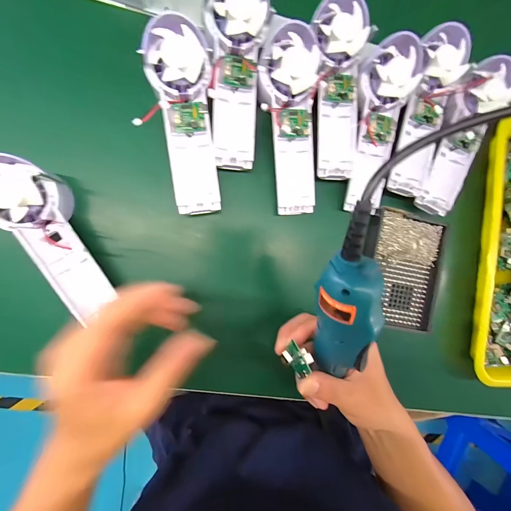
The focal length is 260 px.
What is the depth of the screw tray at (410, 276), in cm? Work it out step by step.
Endpoints: (409, 212), (390, 326)
True size ≈ 13.8 cm
Size in pixels = √((409 − 390)² + (326 − 212)²) = 116 px
Distance = focal length × true size ÷ size in pixels = 260 × 13.8 ÷ 116 = 30.9 cm
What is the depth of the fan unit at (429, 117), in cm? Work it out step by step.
Endpoints: (452, 21), (410, 197)
True size ≈ 20.0 cm
Size in pixels = √((452 − 410)² + (197 − 21)²) = 181 px
Distance = focal length × true size ÷ size in pixels = 260 × 20.0 ÷ 181 = 28.7 cm
